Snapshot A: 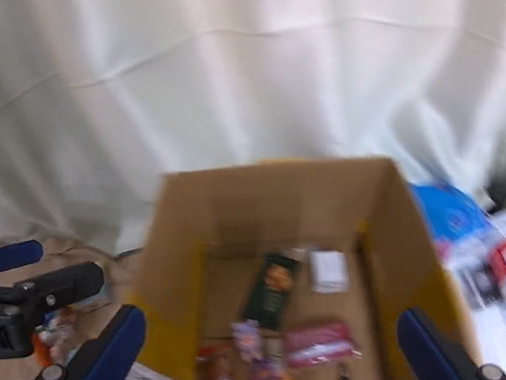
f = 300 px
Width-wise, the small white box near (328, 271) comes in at 4.6 centimeters.
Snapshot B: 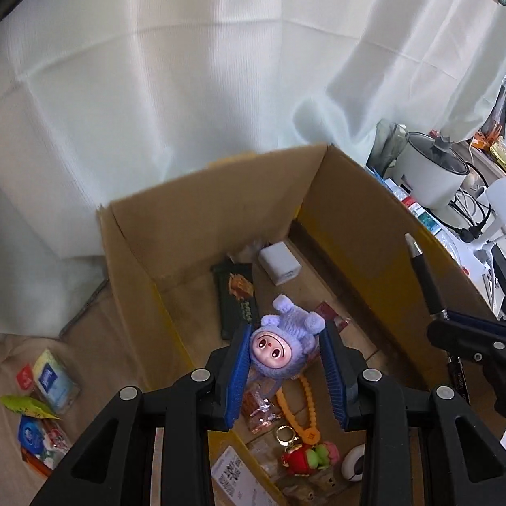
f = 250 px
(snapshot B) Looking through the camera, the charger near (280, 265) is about 31.3 centimeters away.
